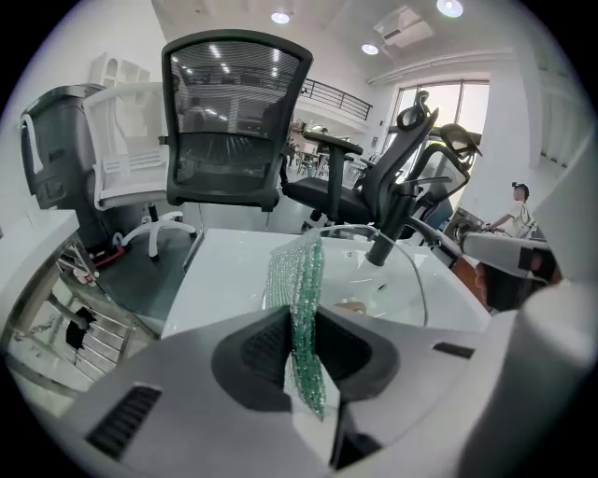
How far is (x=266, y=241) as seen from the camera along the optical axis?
0.858 ft

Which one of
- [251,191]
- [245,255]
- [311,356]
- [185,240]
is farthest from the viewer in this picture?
[185,240]

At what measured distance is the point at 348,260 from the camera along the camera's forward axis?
278 mm

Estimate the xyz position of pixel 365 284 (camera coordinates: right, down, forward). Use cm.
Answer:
(13.2, 9.4, 25.5)

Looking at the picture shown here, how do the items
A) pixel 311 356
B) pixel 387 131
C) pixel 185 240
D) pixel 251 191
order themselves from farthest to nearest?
pixel 387 131
pixel 185 240
pixel 251 191
pixel 311 356

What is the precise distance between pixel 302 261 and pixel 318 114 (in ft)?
19.997

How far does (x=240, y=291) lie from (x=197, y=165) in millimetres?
541

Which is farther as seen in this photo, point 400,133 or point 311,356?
point 400,133

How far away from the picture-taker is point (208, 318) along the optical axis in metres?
0.133

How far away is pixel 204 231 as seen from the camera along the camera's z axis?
0.911m

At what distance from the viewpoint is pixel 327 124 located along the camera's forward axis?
4425 mm

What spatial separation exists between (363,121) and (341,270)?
21.742 ft

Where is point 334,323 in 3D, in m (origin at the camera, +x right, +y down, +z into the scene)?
(0.021, 0.054, 0.077)

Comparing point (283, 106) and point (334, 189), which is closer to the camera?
point (283, 106)

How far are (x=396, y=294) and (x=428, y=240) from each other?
18.8cm

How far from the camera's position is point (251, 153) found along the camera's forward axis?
48.1 centimetres

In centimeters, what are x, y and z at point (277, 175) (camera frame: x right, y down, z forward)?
(-9.2, -25.4, 55.1)

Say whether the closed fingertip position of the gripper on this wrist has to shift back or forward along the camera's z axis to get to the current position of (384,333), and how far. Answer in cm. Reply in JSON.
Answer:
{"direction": "back", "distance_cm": 5.2}

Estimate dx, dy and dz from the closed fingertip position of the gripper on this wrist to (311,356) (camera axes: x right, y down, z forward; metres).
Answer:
(0.002, 0.040, -0.020)

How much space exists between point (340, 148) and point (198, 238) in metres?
0.990

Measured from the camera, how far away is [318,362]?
89 mm

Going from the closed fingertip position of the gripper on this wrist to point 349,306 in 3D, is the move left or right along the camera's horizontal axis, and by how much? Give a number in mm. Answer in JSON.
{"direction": "right", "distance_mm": 82}

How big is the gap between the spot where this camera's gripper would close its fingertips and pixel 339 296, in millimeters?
160

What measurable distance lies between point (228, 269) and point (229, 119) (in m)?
0.505

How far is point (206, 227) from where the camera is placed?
93.1 centimetres

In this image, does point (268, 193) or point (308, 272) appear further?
point (268, 193)

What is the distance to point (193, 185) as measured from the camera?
1.480 feet
